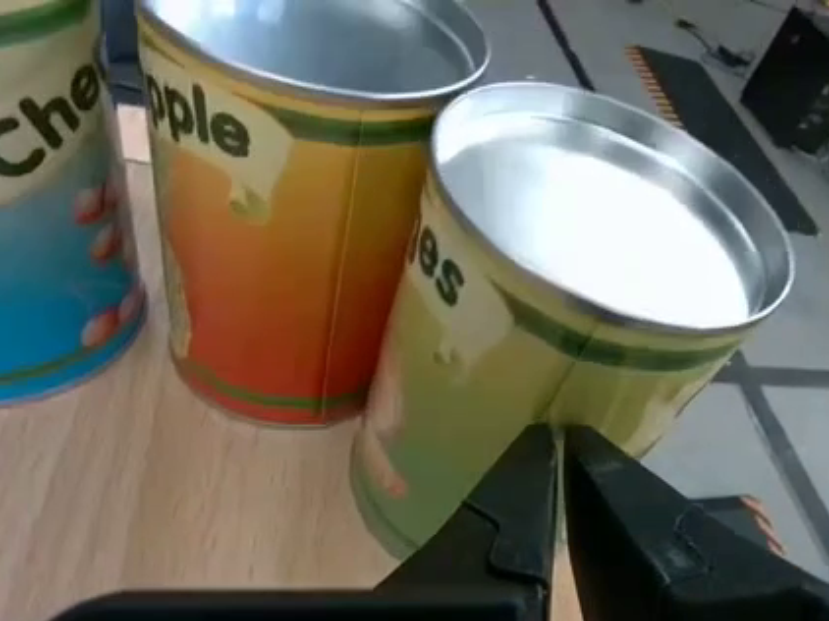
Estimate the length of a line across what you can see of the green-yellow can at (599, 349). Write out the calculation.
Real span ≈ 5.7 cm
Endpoints: (396, 299), (711, 377)
Span in pixels = sqrt((711 - 396)^2 + (377 - 299)^2) = 325 px
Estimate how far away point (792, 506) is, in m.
1.54
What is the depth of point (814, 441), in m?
1.73
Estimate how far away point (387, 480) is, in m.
0.14
